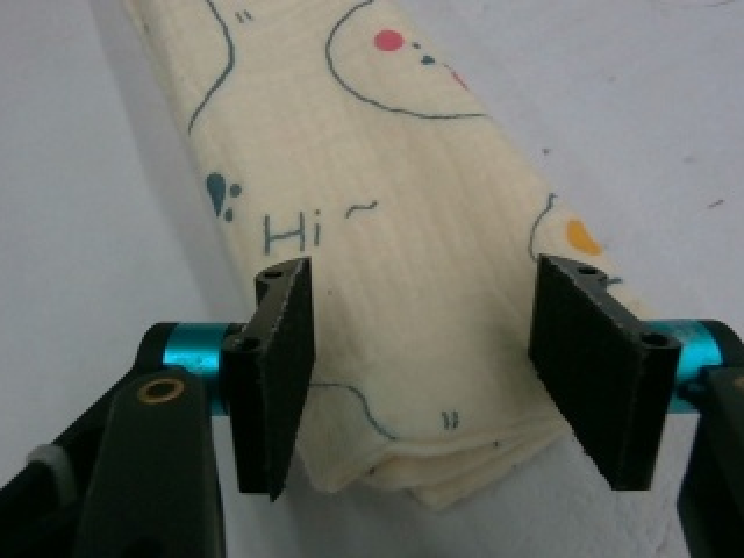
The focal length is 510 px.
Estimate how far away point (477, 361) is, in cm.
9.2
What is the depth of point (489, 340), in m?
0.10
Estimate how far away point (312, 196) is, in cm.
11.8
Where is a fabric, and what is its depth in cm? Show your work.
Location: (363, 168)
Opposite edges: (239, 271), (526, 161)
Span in pixels = √((526 - 239)² + (271 - 161)²) = 307 px
True span ≈ 6.9 cm
Depth = focal length · true span / span in pixels = 510 · 6.9 / 307 = 11.5 cm
